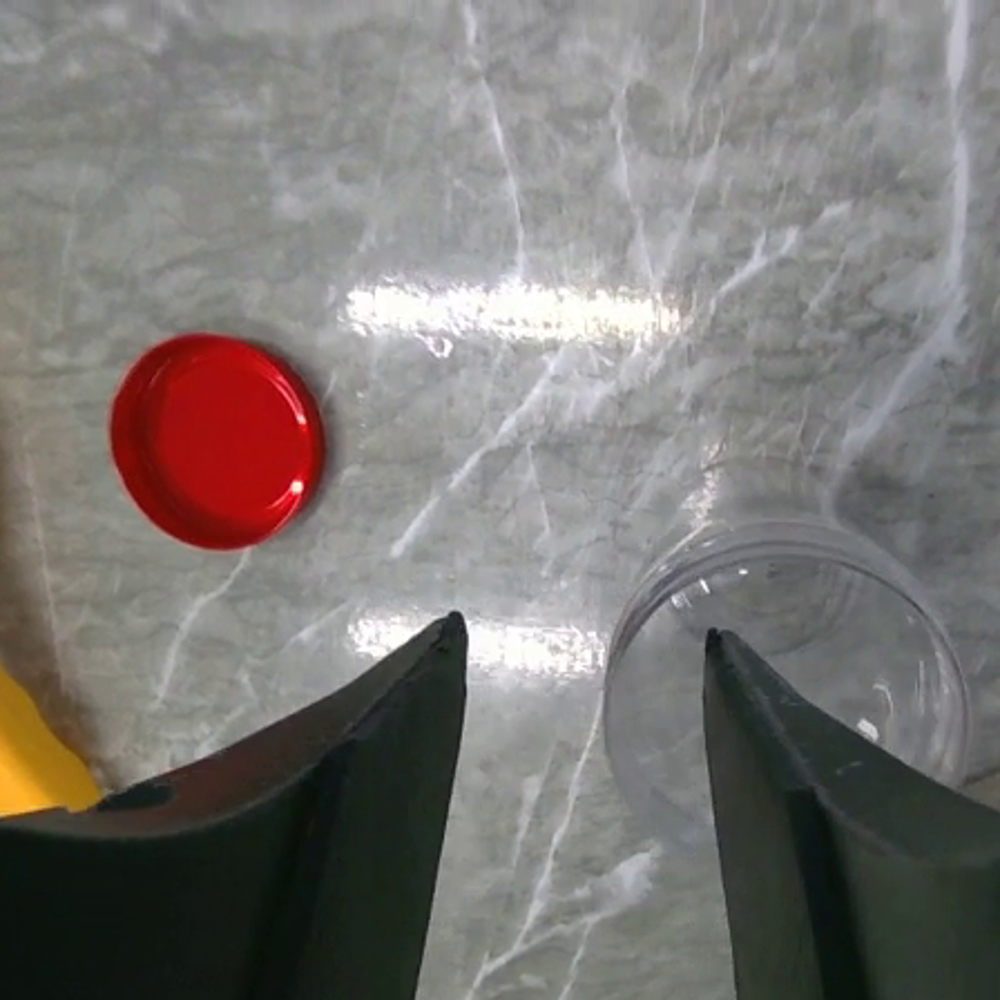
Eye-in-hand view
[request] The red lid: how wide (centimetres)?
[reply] 6.4 cm
